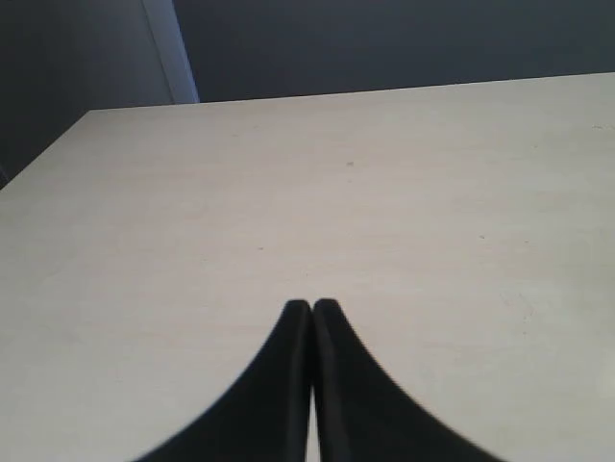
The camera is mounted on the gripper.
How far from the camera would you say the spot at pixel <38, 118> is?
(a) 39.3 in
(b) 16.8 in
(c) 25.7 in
(a)
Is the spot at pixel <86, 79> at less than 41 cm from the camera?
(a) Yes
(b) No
(b)
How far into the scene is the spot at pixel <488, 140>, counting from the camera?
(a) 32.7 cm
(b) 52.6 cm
(b)
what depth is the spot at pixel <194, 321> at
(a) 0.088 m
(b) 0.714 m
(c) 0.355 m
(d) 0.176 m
(c)
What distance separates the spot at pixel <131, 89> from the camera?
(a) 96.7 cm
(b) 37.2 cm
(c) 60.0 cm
(a)
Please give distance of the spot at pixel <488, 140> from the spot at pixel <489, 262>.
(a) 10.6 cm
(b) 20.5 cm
(b)
